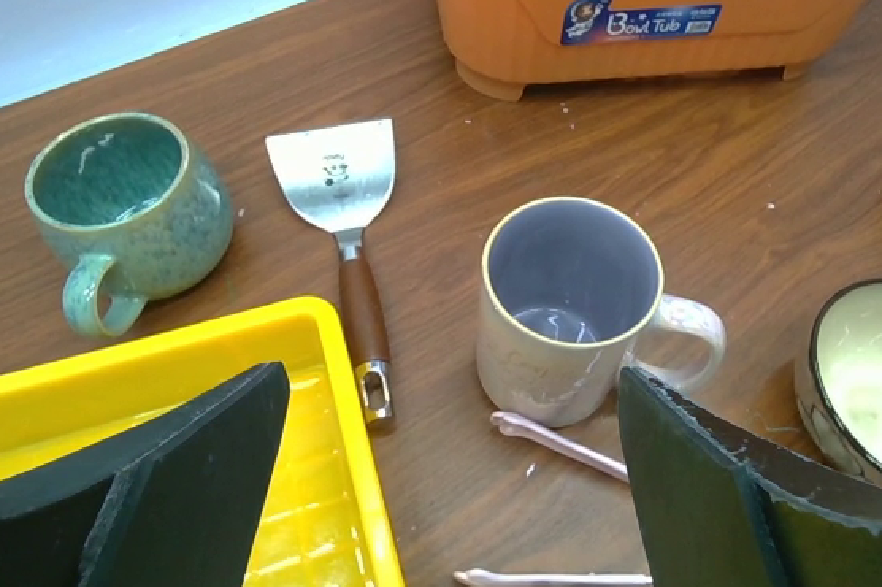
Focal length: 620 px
If a pointer landed on the mug at (571, 270) when it was meant for the metal spatula at (335, 172), which direction would correct it, right or left?
left
Suppose the mug at (571, 270) were carried across to the other side of the gripper. Would the gripper then be to the left of it, as the camera sees it?
no
If your eyes travel down the frame, which of the mug at (571, 270) or the metal spatula at (335, 172) is the final one they meet?
the mug
